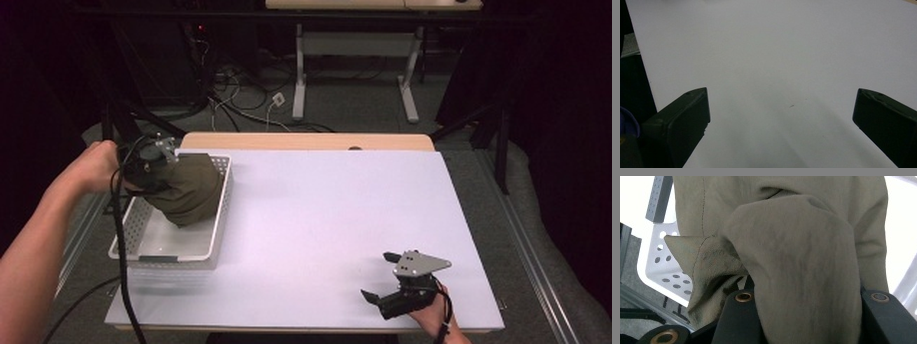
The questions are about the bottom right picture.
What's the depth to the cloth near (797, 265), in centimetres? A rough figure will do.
The depth of the cloth near (797, 265) is 7 cm.
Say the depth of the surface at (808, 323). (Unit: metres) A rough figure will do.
The z-distance from the camera to the surface at (808, 323) is 0.06 m.
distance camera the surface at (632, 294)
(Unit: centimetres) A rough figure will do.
Seen from the camera, the surface at (632, 294) lies at a depth of 129 cm.
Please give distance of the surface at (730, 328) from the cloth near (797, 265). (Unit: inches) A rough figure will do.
The surface at (730, 328) and the cloth near (797, 265) sit about 1 in from each other.
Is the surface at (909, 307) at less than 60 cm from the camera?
Yes.
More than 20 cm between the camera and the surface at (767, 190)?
No.
